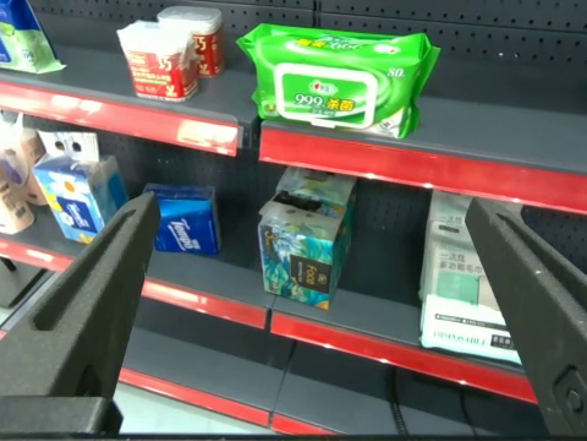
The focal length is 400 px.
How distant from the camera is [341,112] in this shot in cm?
45.5

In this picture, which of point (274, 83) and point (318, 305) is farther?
point (318, 305)

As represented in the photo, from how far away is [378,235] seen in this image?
903mm

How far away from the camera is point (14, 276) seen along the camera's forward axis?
50.60 inches

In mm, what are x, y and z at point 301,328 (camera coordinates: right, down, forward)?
(14, 196, 727)

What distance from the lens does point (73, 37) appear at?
693 millimetres

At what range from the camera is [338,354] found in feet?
3.447

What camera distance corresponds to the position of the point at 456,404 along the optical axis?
96.8 centimetres

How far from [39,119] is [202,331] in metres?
0.631

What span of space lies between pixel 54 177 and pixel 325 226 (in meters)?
0.505

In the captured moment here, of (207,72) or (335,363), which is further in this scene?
(335,363)

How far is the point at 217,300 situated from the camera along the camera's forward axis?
75.5 cm

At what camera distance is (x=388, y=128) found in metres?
0.462

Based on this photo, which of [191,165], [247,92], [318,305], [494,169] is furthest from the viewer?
[191,165]

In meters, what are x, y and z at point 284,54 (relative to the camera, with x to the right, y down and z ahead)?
(-0.010, -0.176, 0.430)

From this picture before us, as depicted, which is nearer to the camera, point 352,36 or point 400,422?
point 352,36

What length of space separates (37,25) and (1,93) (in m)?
0.109

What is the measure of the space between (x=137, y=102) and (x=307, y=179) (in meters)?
0.318

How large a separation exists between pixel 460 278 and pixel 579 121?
1.004ft

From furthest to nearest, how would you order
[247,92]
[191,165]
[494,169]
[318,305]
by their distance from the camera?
1. [191,165]
2. [318,305]
3. [247,92]
4. [494,169]

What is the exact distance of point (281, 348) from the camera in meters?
1.052

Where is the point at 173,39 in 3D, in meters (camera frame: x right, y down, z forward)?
(-0.146, -0.219, 0.489)

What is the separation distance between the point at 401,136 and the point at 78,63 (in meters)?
0.490
